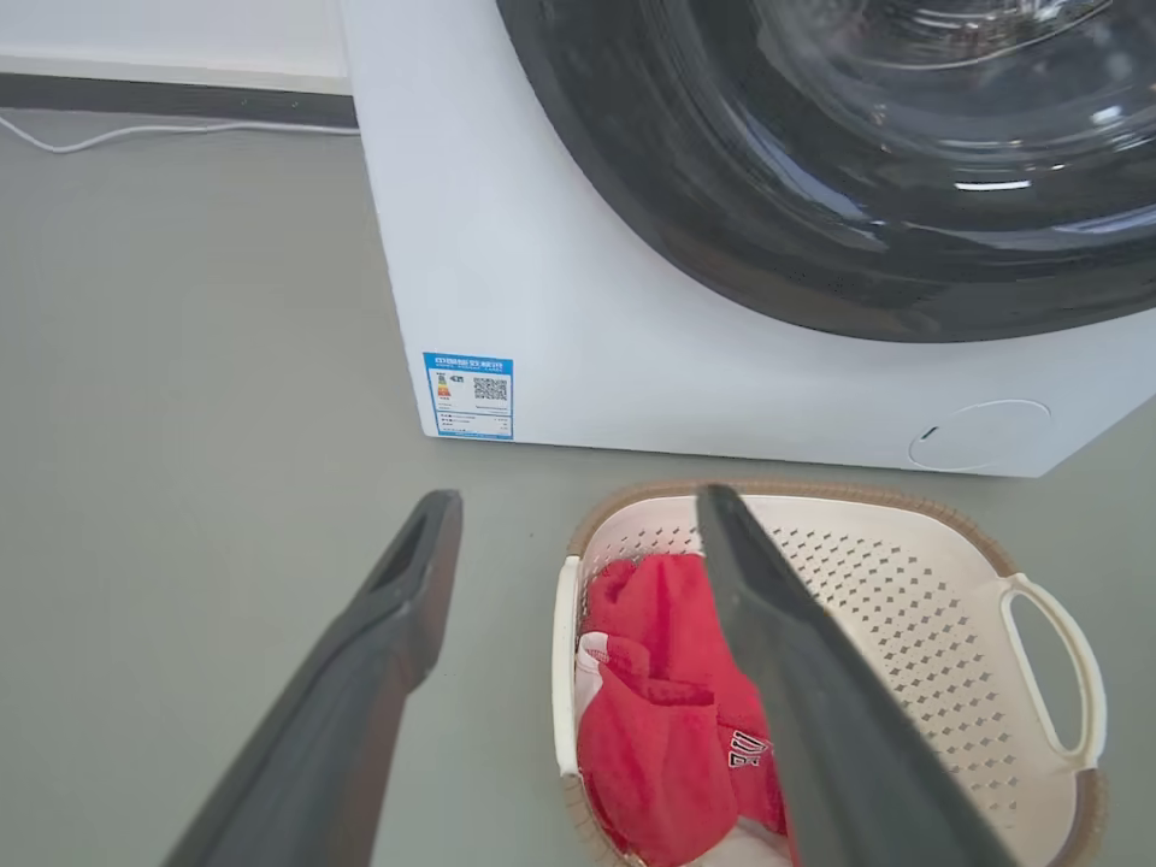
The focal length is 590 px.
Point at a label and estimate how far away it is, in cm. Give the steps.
Position in the image: (466, 377)
Opposite edges: (431, 396), (512, 396)
Span in pixels = 512 - 431 = 81 px
Real span: about 6.6 cm
Depth = focal length * real span / span in pixels = 590 * 6.6 / 81 = 48.1 cm
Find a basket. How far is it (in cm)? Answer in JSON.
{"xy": [915, 582], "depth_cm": 42.1}
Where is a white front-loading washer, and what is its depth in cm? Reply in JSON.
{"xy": [792, 230], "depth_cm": 30.7}
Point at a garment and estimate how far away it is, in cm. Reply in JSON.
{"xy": [674, 756], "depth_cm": 32.2}
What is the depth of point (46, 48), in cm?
80.6
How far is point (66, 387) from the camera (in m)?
0.55
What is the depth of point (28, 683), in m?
0.41
